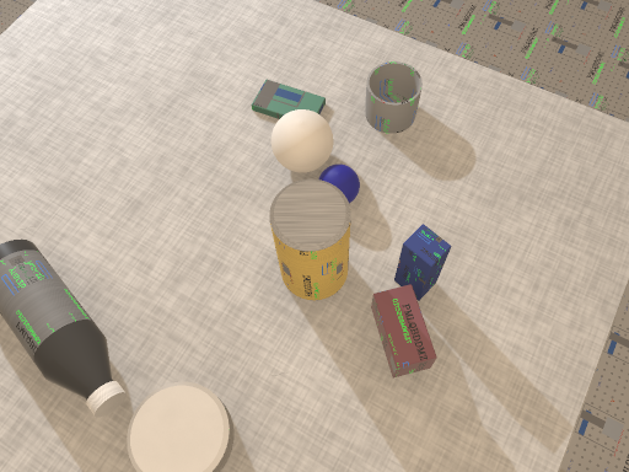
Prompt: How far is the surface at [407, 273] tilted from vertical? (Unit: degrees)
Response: 0°.

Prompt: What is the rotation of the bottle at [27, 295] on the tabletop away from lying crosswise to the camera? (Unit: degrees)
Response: 48°.

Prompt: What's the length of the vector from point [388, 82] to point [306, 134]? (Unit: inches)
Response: 5.5 inches.

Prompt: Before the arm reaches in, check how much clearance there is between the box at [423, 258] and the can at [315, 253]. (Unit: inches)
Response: 1.8 inches.

